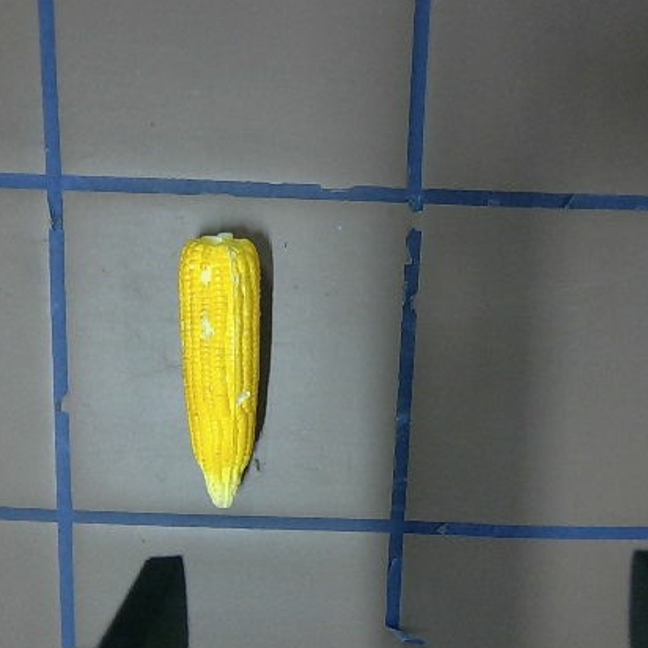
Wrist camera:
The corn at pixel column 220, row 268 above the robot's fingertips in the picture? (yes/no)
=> yes
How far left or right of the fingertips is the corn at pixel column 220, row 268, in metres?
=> left by 0.090 metres
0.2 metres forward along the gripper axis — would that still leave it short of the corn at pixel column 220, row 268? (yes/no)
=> yes
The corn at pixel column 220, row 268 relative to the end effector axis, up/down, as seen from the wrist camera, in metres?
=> up by 0.050 metres
